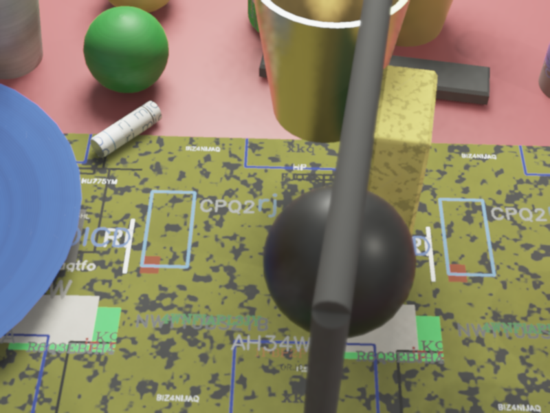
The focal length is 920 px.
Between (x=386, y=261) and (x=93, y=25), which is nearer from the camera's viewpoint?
(x=386, y=261)

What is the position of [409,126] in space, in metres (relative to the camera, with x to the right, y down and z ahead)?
(0.065, -0.039, 0.446)

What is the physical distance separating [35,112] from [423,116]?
27.4cm

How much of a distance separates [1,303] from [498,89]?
36.5 cm

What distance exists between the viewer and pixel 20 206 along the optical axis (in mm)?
560

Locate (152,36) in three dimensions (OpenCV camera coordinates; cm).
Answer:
(-8.1, -11.2, 60.5)

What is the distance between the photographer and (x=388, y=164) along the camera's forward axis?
453 millimetres

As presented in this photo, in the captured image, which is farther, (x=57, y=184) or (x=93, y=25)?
(x=93, y=25)

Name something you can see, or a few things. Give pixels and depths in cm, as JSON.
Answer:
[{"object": "battery", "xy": [126, 129], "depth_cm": 59.9}, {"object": "ball", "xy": [126, 49], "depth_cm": 59.6}]

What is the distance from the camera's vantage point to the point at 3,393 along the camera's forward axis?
19.30 inches

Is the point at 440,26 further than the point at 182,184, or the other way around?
the point at 440,26

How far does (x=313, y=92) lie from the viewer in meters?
0.486

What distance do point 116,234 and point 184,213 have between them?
0.143 feet

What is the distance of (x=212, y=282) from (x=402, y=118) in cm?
15.9

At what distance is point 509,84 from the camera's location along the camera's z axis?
0.651 m

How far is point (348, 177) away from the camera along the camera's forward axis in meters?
0.265

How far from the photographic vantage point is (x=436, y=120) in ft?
2.057

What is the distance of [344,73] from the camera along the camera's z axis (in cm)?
47.3
